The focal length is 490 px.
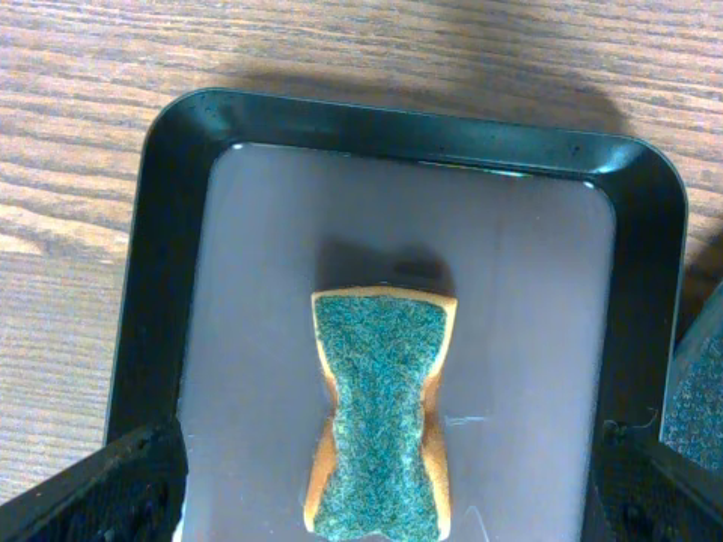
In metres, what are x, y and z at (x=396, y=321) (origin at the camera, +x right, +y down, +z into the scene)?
(0.013, 0.018, 0.171)

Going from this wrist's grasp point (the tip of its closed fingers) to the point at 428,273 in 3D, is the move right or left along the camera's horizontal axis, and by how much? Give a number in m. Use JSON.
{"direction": "right", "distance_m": 0.023}

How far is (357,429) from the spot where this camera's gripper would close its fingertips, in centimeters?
7.9

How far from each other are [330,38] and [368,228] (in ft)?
0.28

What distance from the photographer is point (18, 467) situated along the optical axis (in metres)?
0.22

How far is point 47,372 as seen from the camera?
8.55 inches

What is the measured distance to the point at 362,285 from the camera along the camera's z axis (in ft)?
0.67

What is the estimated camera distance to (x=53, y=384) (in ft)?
0.71

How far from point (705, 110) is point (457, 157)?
0.11 meters

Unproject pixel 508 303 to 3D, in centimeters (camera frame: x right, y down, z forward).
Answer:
(6.1, 1.3, 19.9)

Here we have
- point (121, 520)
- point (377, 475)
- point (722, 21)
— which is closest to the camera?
point (121, 520)

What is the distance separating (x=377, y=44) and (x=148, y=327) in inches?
5.81

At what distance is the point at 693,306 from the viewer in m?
0.19

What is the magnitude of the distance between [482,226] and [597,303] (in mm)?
57

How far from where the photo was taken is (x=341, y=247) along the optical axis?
0.21 metres

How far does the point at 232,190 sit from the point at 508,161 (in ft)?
0.38

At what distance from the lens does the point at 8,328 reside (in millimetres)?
219

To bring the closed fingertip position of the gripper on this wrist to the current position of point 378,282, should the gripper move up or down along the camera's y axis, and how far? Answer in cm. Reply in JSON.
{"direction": "up", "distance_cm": 2.9}

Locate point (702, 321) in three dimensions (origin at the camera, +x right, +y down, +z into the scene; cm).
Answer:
(13.8, 2.1, 18.9)

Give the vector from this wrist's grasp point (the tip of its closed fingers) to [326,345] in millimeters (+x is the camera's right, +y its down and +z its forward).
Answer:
(-17, -7, 81)

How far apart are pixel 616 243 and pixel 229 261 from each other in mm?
161

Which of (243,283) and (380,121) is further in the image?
(243,283)

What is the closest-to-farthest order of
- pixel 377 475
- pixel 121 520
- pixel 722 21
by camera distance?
pixel 121 520 < pixel 377 475 < pixel 722 21

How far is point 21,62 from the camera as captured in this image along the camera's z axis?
0.731 ft

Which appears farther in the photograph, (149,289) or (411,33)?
(411,33)

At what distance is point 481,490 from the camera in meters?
0.20
